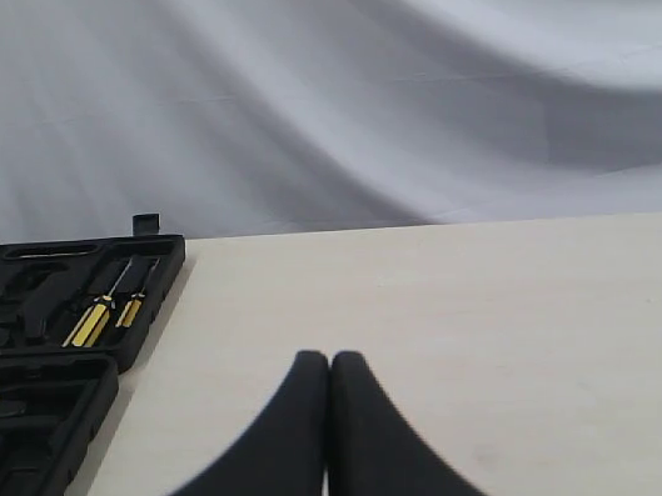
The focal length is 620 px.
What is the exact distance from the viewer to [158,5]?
1.056 meters

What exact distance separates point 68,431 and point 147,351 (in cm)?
13.2

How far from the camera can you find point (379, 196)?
45.91 inches

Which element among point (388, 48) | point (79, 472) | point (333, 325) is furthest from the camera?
point (388, 48)

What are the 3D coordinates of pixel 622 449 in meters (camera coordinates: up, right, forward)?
(-0.123, 0.177, 0.385)

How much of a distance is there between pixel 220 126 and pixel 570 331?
802 mm

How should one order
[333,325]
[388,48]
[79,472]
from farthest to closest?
[388,48]
[333,325]
[79,472]

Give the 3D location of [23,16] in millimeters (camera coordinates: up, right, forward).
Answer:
(406, -540, 1076)

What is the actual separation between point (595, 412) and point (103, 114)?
39.37 inches

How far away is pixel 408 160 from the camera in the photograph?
1.134m

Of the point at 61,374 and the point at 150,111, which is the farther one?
the point at 150,111

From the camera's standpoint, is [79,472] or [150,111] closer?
[79,472]

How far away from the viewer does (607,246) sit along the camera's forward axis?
0.631 metres

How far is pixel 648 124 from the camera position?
1.055 metres

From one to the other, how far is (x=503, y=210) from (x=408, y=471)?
1120 mm

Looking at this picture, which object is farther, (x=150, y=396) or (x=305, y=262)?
(x=305, y=262)

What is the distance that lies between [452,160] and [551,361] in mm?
703

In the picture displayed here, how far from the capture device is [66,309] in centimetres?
55.3

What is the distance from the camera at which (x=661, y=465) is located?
1.215ft

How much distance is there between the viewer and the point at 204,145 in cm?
115.2

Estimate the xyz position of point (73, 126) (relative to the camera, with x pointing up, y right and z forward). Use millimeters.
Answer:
(228, -483, 1149)

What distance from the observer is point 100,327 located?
51.8cm

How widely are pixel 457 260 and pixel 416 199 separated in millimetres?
542
